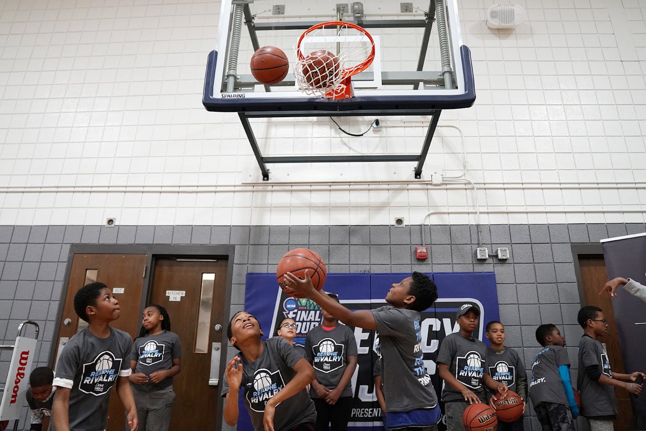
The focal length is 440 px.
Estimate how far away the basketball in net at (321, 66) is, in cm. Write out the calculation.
Edge pixels: (321, 49), (321, 88)
True size ≈ 32.2 cm
Apparent size = 88 - 49 = 39 px
Distance = focal length * true size / apparent size = 440 * 32.2 / 39 = 363.3 cm
